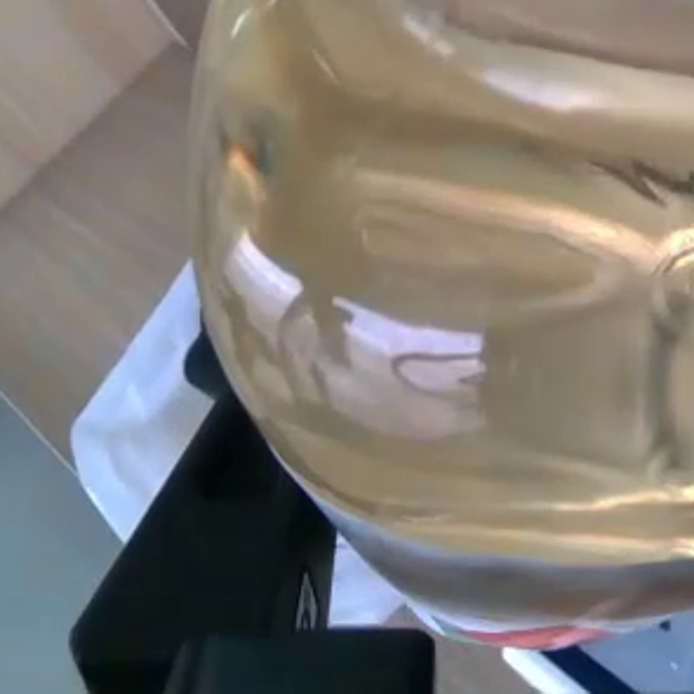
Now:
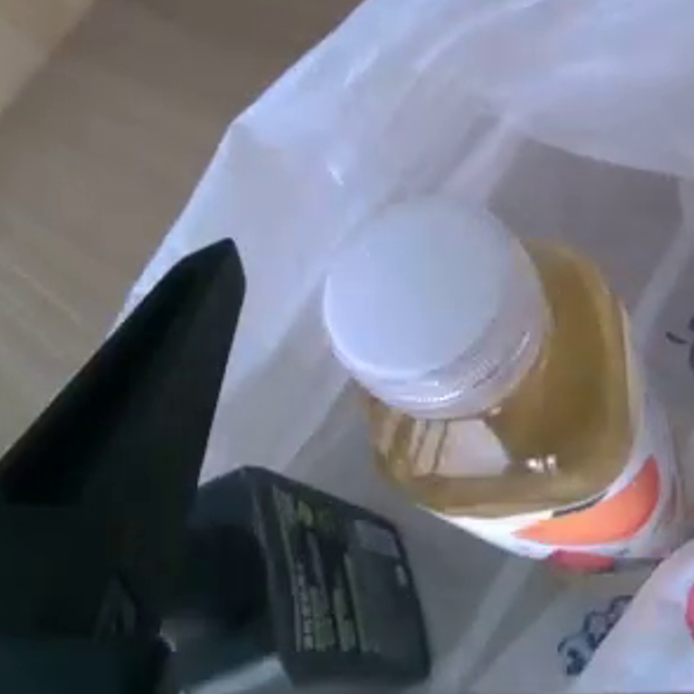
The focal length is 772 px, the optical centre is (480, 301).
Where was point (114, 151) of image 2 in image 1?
[174, 163]
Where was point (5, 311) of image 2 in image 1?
[89, 271]
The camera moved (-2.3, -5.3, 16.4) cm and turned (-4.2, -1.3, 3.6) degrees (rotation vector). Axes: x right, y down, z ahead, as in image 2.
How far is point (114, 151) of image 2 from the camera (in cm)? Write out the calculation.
Same point in image 1: (174, 163)
Lens distortion: small
Corrected for the turn = (174, 163) rotated by (4.2, 1.3, -3.6) degrees = (180, 124)
Disparity in x = 180 − 114 = 66 px
Pixels from centre = 180 − 480 = -300 px
Depth = (focal length × move right − pixels from centre × move ahead) ÷ disparity = (772 × (-2.3) − (-300) × 16.4) ÷ 66 = (-1775.6 − (-4920)) ÷ 66 = 3144.4 ÷ 66 = 47.6 cm
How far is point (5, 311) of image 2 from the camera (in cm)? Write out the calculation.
Same point in image 1: (89, 271)
Lens distortion: small
Corrected for the turn = (89, 271) rotated by (4.2, 1.3, -3.6) degrees = (106, 239)
Disparity in x = 106 − 5 = 101 px
Pixels from centre = 106 − 480 = -374 px
Depth = (focal length × move right − pixels from centre × move ahead) ÷ disparity = (772 × (-2.3) − (-374) × 16.4) ÷ 101 = (-1775.6 − (-6133.6)) ÷ 101 = 4358 ÷ 101 = 43.1 cm
